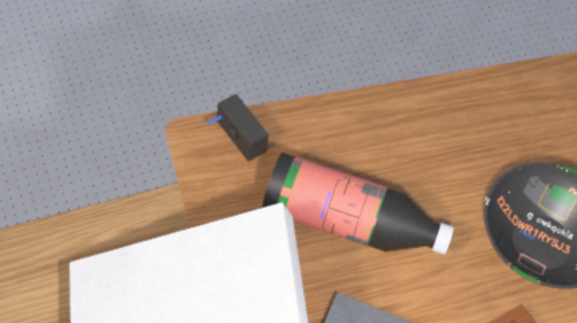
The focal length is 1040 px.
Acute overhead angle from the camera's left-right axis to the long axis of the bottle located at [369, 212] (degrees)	19
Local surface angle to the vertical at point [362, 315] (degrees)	90
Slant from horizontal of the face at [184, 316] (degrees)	24
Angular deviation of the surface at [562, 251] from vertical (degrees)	89
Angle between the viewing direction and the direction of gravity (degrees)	33
